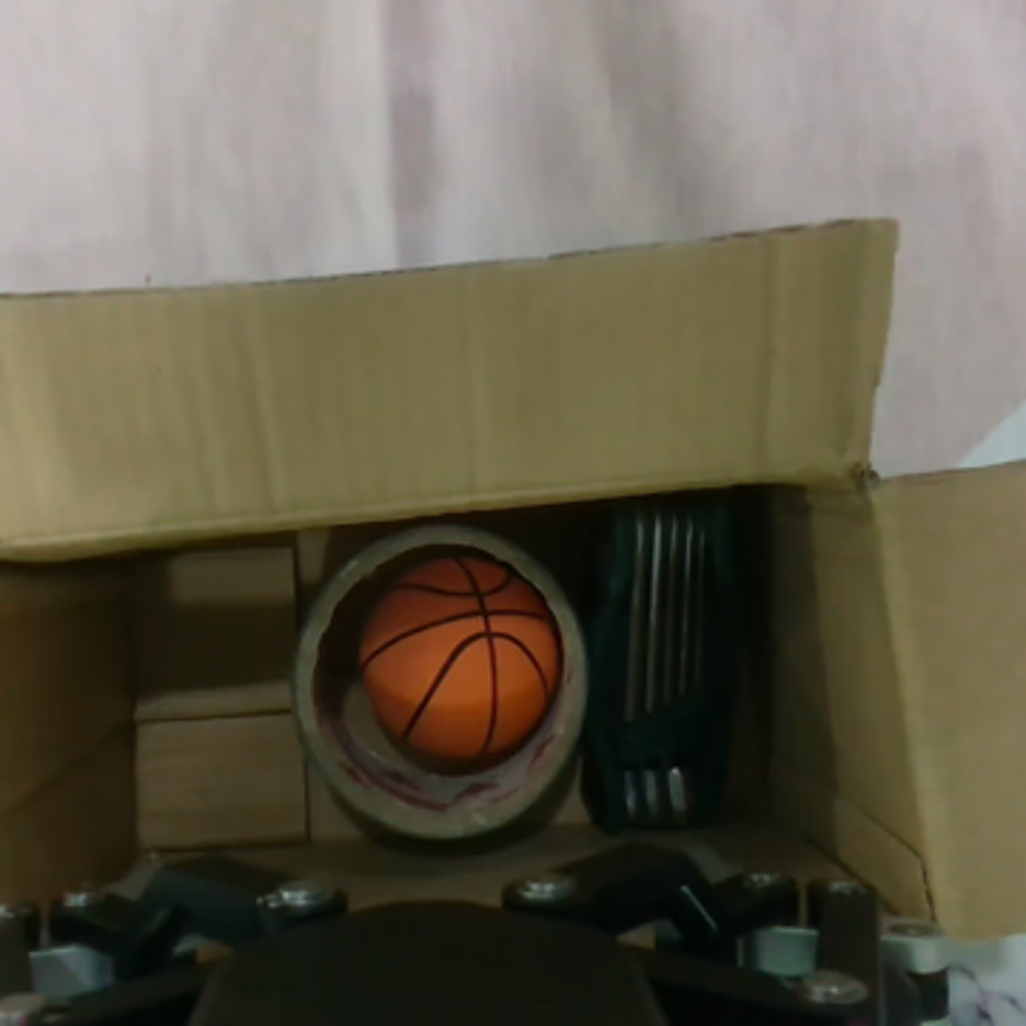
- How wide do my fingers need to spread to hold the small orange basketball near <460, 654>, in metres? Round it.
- 0.06 metres
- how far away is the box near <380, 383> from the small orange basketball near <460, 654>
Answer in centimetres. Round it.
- 12 centimetres
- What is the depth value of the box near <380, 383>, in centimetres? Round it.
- 26 centimetres
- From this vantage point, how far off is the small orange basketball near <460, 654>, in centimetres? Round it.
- 36 centimetres
